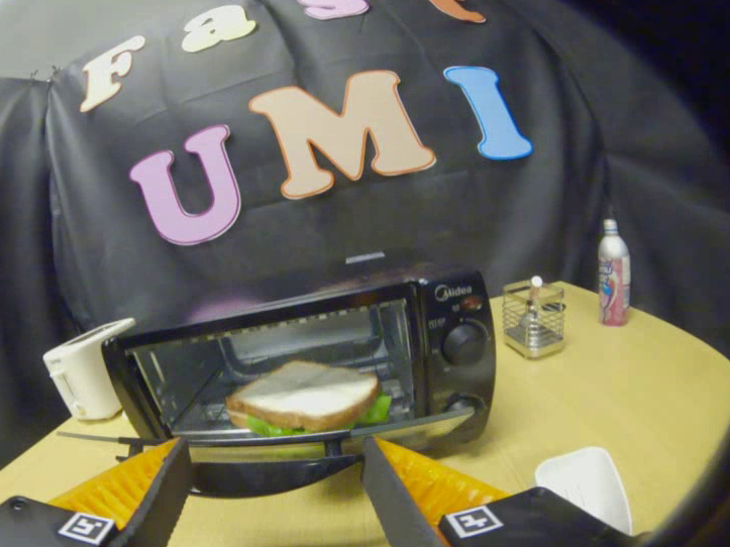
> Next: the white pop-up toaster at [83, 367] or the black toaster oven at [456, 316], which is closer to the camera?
The black toaster oven.
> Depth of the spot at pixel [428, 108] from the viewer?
679 mm.
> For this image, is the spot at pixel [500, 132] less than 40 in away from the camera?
Yes.
